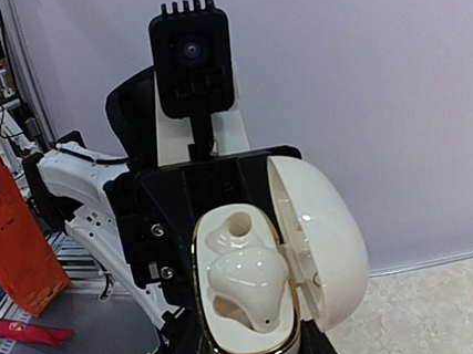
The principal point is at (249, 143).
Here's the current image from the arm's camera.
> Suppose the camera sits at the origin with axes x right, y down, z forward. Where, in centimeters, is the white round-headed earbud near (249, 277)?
(0.0, 2.8, 7.7)
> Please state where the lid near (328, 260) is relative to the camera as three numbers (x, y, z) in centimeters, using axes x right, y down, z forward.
(1.7, 2.5, 7.6)
